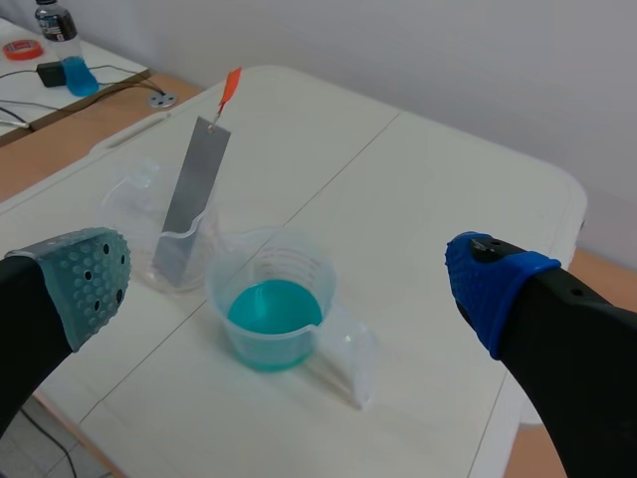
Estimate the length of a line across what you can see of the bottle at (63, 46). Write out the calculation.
True span ≈ 6.2 cm
Edge pixels: (54, 51), (79, 40)
Span in pixels = √((79 − 54)² + (51 − 40)²) = 27 px
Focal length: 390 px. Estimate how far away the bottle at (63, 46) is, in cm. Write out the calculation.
Depth = focal length × true span ÷ span in pixels = 390 × 6.2 ÷ 27 = 89.6 cm
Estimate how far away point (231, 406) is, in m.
0.30
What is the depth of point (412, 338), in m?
0.35
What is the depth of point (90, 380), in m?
0.31
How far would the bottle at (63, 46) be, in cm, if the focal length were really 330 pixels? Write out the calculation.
Depth = focal length × true span ÷ span in pixels = 330 × 6.2 ÷ 27 = 75.8 cm
